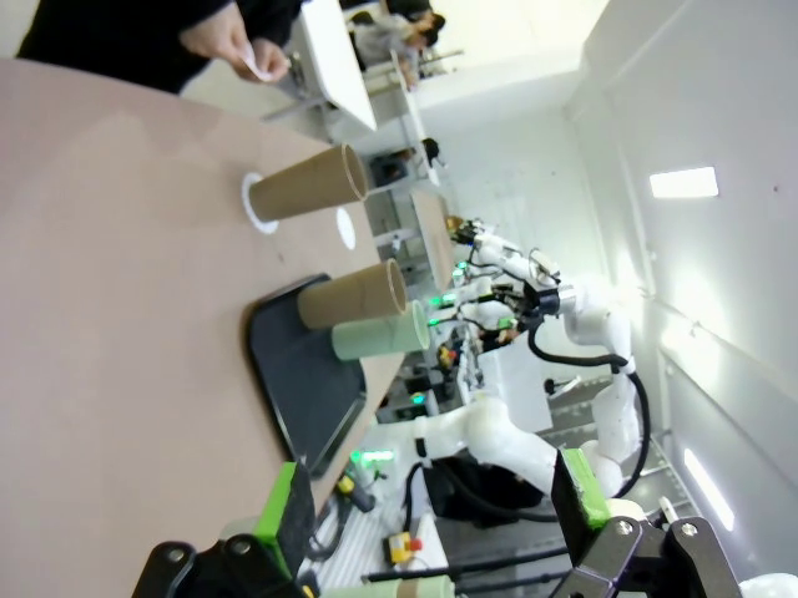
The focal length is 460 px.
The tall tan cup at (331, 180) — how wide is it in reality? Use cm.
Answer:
The width of the tall tan cup at (331, 180) is 6.9 centimeters.
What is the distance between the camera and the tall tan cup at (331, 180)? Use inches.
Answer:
Along the camera's viewing axis, the tall tan cup at (331, 180) is 23.2 inches out.
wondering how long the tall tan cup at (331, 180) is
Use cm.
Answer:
Measured end to end, the tall tan cup at (331, 180) is approximately 17.5 centimeters.
